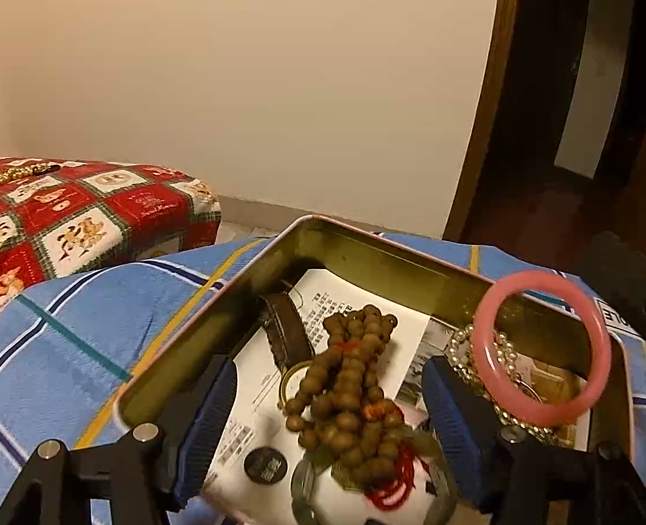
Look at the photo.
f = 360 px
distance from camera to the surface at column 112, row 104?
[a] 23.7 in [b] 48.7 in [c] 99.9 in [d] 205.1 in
b
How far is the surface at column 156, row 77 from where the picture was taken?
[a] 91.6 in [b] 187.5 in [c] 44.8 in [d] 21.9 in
c
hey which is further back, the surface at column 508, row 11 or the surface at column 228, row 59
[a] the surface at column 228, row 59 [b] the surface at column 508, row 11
a
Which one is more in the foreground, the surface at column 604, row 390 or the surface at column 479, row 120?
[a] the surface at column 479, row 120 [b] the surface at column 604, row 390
b
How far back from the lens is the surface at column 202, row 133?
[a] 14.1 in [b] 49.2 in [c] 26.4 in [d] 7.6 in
b
